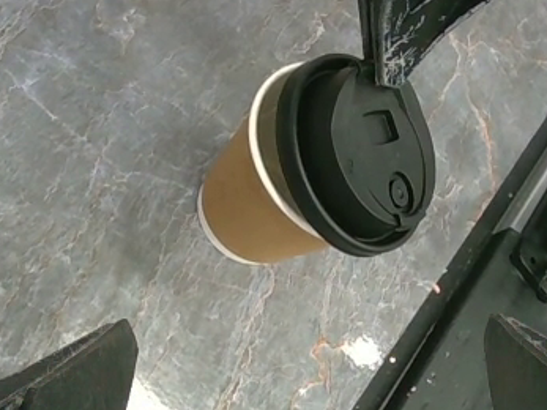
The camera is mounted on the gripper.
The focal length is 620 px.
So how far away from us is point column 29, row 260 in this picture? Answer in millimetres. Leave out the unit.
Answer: 291
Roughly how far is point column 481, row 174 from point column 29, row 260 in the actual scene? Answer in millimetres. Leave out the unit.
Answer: 336
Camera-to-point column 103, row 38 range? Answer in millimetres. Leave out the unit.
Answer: 351
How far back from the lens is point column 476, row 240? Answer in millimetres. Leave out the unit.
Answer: 460
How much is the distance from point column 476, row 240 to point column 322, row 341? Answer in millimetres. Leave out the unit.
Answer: 173
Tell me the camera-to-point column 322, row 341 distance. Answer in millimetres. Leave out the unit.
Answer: 354
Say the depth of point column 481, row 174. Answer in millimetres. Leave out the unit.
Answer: 477
